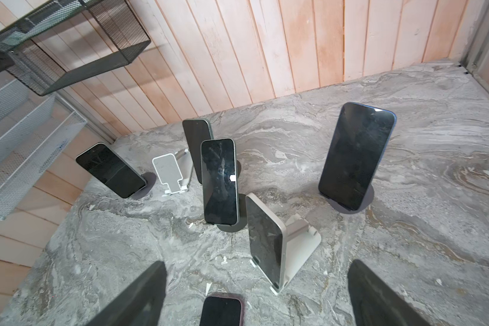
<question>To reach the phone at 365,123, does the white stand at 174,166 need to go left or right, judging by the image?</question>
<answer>right</answer>
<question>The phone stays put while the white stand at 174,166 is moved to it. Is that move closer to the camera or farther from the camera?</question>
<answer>closer</answer>
